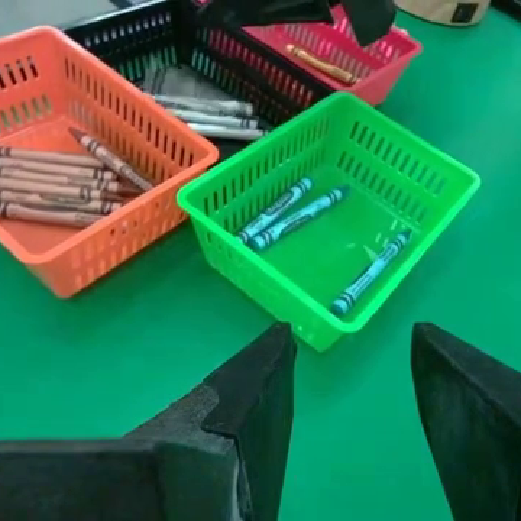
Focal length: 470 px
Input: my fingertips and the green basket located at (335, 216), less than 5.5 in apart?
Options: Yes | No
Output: No
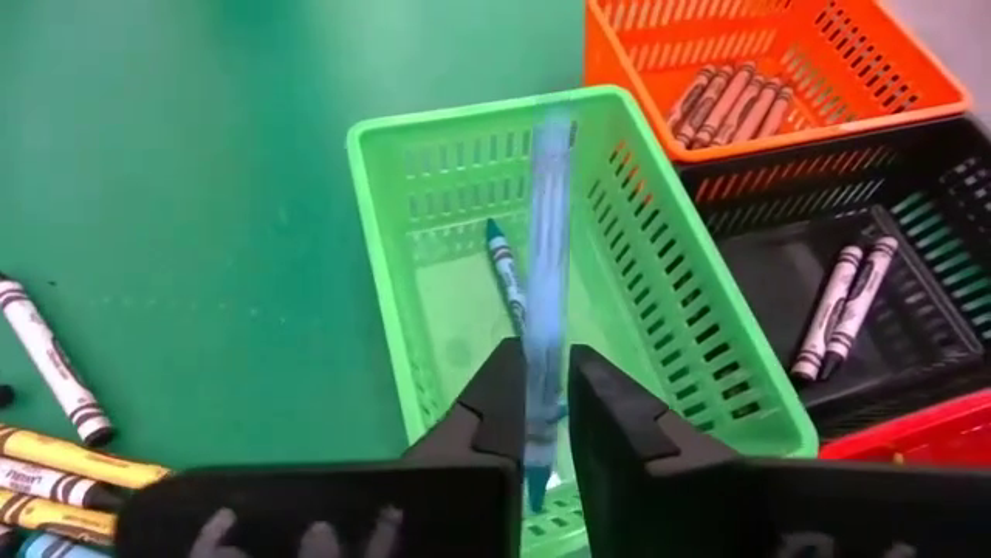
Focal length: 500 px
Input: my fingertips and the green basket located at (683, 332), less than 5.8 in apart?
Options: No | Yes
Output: Yes
